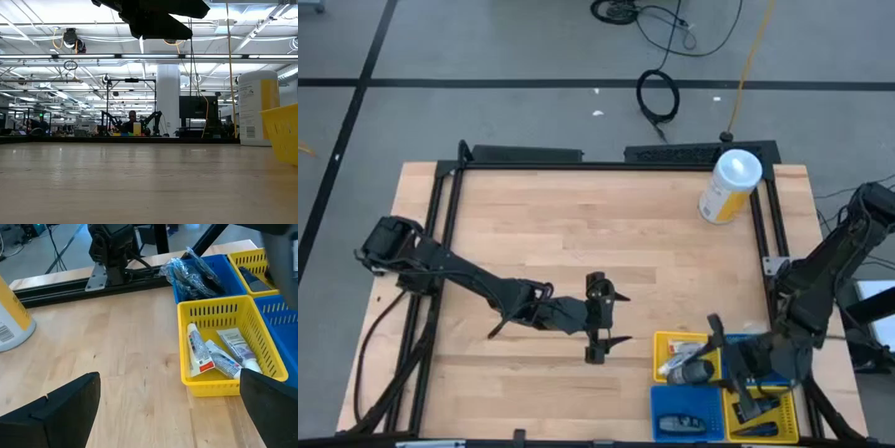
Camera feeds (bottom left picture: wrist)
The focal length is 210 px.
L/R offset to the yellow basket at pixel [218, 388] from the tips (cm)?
7.0 right

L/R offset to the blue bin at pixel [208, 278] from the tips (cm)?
9.7 right

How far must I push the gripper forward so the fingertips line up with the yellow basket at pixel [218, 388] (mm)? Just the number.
110

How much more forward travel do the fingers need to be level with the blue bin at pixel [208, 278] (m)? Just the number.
0.295

